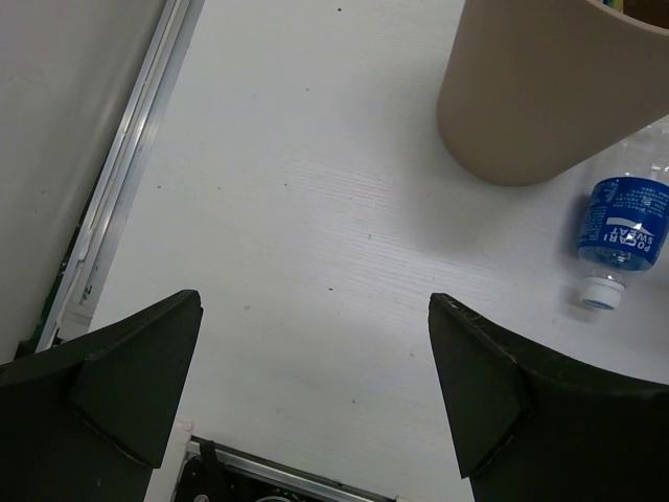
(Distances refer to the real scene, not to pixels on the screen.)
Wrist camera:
1. I'd like to know the distance between pixel column 570, row 221 and pixel column 531, row 28.
Close to 25.1 cm.
2. What's the range from the camera to pixel column 47, row 210?
Close to 44.9 cm.
3. please estimate depth for pixel column 299, row 278
41.7 cm.
4. How far into the scene is pixel column 189, row 458, counting from the camera?
Pixel column 189, row 458 sits about 39.4 cm away.
5. How far into the scene is pixel column 531, row 28, counting from the camera?
I'd estimate 21.3 cm.
